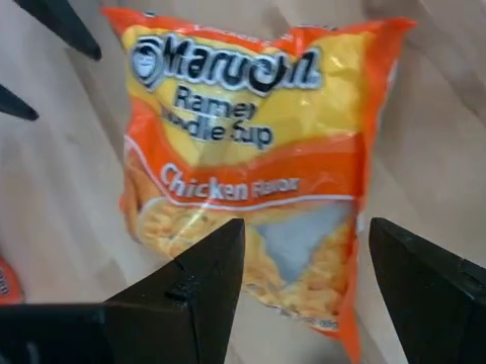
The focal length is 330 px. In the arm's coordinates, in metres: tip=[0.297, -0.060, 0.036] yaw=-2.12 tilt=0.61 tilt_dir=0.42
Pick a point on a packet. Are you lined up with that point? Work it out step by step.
Packet: pixel (255, 173)
Where the gripper would land, going straight down: (322, 234)
Gap right in the picture ~ -0.023 m
Gap up in the picture ~ 0.021 m
Picture right, in the arm's axes = (cos(yaw), sin(yaw)) = (cos(-2.12), sin(-2.12)) = (-0.522, -0.853)
Picture up, in the arm's axes = (-sin(yaw), cos(yaw)) = (0.853, -0.522)
Move = gap right * picture right + gap up * picture up = -0.023 * (-0.522, -0.853) + 0.021 * (0.853, -0.522) = (0.030, 0.009) m
New position = tip + move = (0.297, -0.060) + (0.030, 0.009) = (0.327, -0.051) m
Distance to move = sqrt(0.030**2 + 0.009**2) = 0.031 m
Lined up (within 0.02 m)? 0.031 >= 0.02, so no
